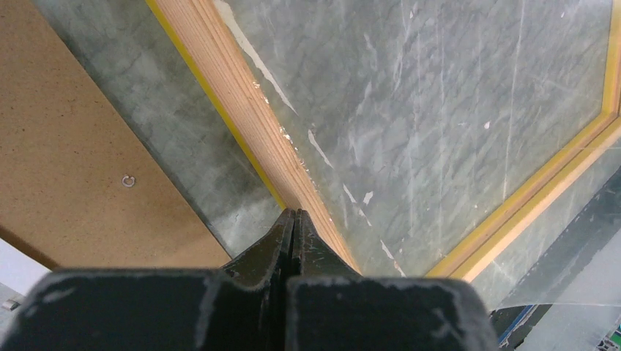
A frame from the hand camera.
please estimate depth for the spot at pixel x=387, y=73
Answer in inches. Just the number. 7
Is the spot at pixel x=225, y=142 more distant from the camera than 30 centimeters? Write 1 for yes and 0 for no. 0
